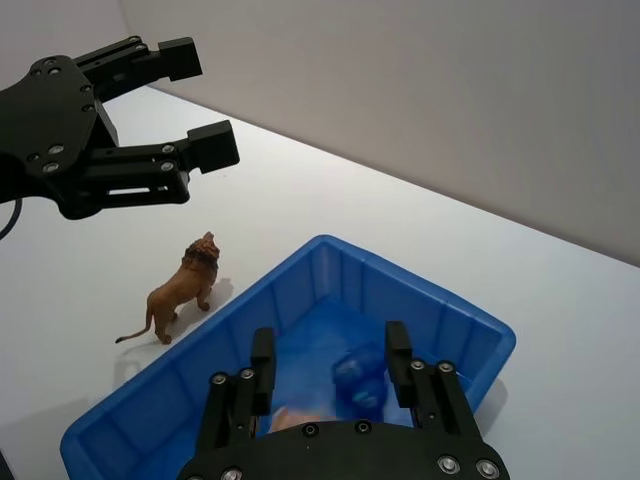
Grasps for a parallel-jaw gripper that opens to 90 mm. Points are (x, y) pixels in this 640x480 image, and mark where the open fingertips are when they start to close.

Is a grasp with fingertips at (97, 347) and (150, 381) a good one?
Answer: No

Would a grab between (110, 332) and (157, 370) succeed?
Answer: No

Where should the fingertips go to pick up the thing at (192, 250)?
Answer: [[135, 309], [232, 270]]

